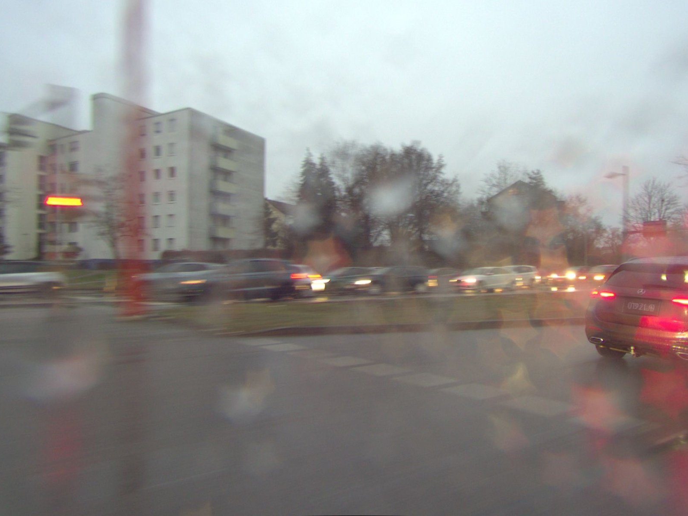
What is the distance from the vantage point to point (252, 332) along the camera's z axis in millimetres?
8413

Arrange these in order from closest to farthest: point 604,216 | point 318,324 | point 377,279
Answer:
point 604,216
point 318,324
point 377,279

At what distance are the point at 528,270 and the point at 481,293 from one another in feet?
50.6

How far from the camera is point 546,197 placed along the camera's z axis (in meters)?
59.7

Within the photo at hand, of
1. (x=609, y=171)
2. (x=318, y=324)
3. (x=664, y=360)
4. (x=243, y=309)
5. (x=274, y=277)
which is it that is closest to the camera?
(x=664, y=360)

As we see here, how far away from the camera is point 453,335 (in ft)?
27.8

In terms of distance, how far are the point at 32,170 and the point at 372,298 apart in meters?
68.9

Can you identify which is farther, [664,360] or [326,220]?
[326,220]

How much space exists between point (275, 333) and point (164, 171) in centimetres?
4961

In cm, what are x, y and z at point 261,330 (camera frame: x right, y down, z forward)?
(-163, 139, 848)

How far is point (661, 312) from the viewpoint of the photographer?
4.81 m

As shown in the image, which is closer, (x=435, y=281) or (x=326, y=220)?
(x=435, y=281)

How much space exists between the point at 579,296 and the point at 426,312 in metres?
5.02

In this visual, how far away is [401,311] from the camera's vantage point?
1094 centimetres

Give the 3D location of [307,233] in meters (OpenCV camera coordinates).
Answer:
(-3.21, -2.12, 37.63)

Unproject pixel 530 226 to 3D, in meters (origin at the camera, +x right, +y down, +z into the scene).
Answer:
(26.90, -4.31, 60.15)

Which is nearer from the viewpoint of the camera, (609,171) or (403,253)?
(609,171)

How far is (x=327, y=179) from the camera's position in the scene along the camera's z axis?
3952cm

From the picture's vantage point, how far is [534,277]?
3064 cm

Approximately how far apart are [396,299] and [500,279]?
11.7m

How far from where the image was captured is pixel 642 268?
16.6 ft

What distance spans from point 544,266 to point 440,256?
59.4 feet

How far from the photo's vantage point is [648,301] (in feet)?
16.3
